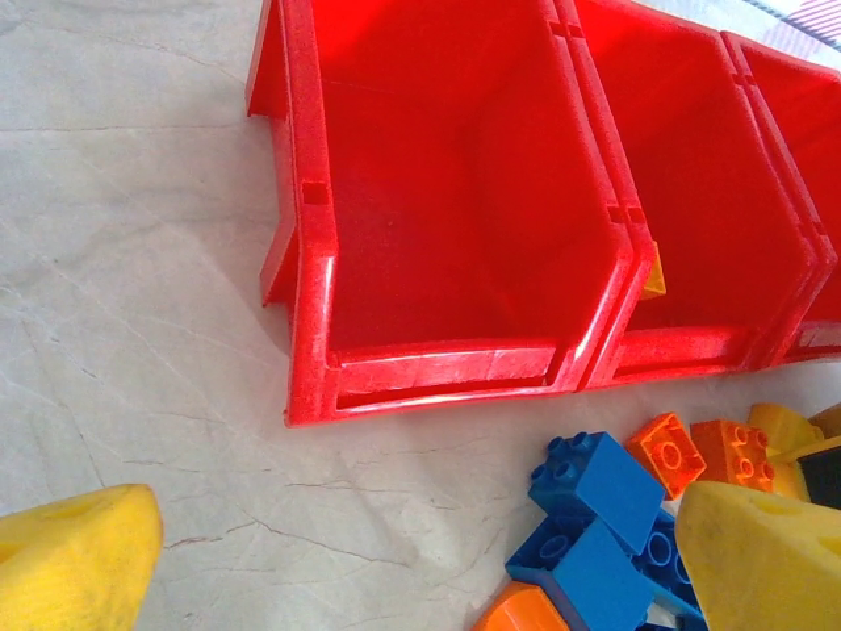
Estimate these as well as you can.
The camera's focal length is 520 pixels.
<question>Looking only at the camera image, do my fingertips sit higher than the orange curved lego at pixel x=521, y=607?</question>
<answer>Yes.</answer>
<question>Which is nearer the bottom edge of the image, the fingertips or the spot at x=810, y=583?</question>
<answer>The spot at x=810, y=583 is closer to the bottom edge than the fingertips.</answer>
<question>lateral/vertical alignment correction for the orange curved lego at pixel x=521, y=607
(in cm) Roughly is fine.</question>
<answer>Move 4 centimeters to the right and 11 centimeters down to align with the orange curved lego at pixel x=521, y=607.</answer>
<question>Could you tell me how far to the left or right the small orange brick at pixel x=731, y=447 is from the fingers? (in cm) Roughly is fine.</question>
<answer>It's 16 centimeters to the right.</answer>
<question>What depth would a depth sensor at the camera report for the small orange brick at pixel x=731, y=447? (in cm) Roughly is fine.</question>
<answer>26 centimeters or so.</answer>
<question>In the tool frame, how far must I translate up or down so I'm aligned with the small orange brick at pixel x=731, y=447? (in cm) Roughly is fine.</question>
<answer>The TCP, moving up or down in the gripper frame to center on the small orange brick at pixel x=731, y=447, needs to go 10 centimeters down.</answer>
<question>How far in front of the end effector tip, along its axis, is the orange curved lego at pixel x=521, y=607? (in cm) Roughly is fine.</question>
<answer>6 centimeters along the approach axis.</answer>
